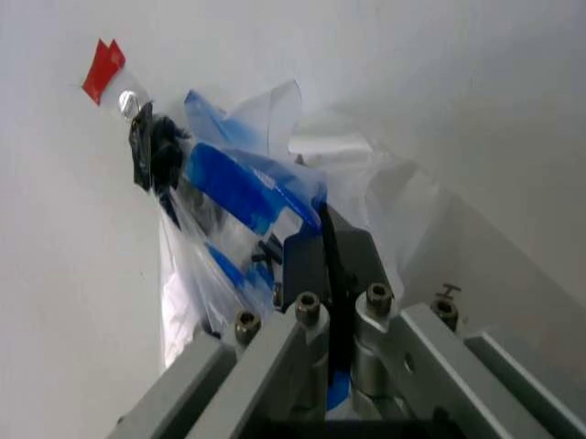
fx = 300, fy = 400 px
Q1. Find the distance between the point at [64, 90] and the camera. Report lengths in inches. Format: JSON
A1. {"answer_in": 13.6}

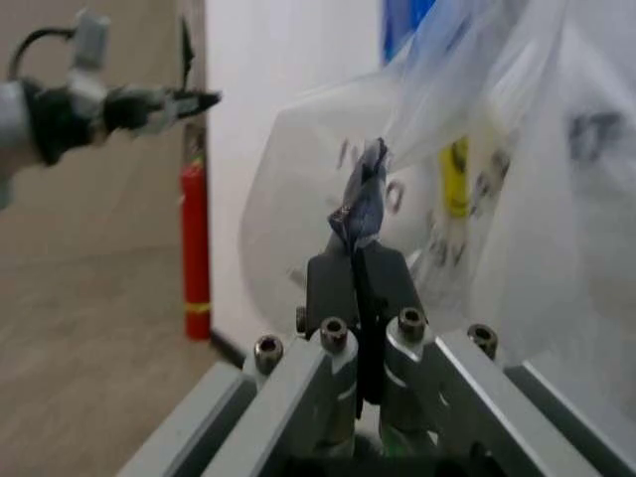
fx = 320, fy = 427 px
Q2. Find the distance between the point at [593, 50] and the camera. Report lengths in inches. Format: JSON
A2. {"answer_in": 12.6}

